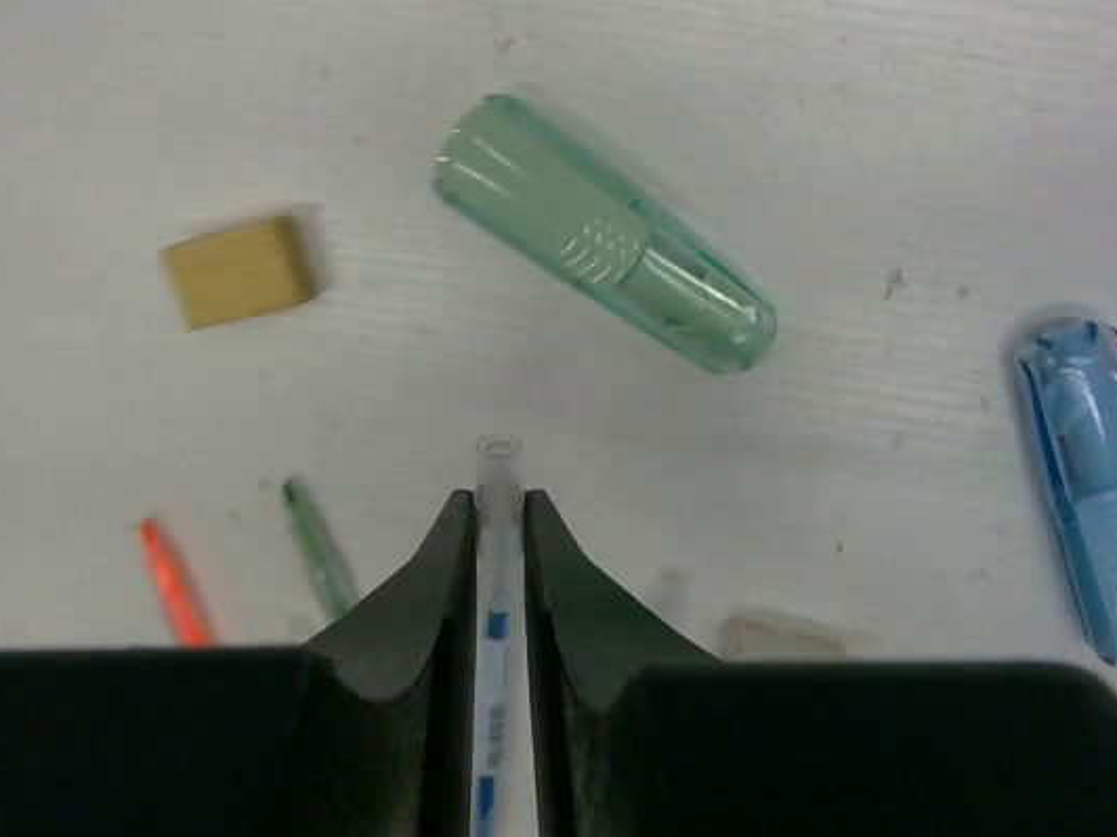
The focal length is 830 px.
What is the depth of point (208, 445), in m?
0.23
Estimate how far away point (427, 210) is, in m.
0.20
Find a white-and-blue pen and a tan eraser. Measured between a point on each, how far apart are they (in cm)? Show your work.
White-and-blue pen: pixel (494, 720), depth ≈ 23.8 cm
Tan eraser: pixel (242, 269), depth ≈ 20.0 cm
Difference across the image ≈ 13.8 cm
Depth difference = 23.8 - 20.0 = 3.8 cm
Straight-line distance = √(difference across the image² + depth difference²) = √(13.8² + 3.8²) = 14.3 cm
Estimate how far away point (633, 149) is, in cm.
18.5
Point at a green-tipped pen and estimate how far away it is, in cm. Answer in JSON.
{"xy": [315, 548], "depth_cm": 23.4}
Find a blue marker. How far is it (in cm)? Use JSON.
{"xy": [1092, 479], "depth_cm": 17.7}
